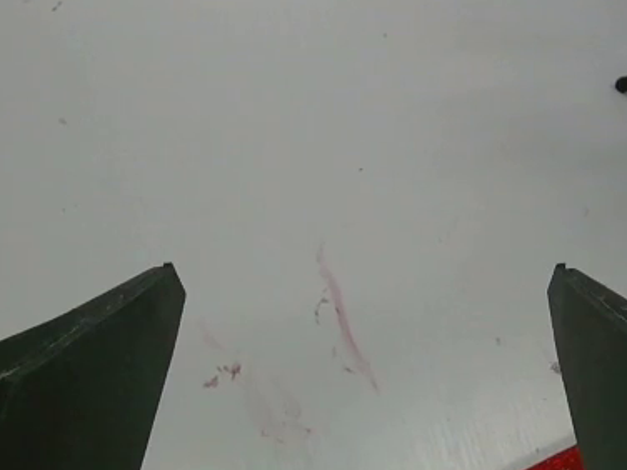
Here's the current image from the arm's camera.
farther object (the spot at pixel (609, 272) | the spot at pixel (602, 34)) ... the spot at pixel (602, 34)
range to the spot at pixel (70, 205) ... 0.476 m
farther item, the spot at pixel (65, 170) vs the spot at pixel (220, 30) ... the spot at pixel (220, 30)
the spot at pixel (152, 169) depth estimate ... 0.501 m
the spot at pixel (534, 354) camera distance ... 0.459 m
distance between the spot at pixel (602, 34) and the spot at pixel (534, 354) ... 0.410 m
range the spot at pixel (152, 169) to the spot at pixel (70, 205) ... 0.062 m
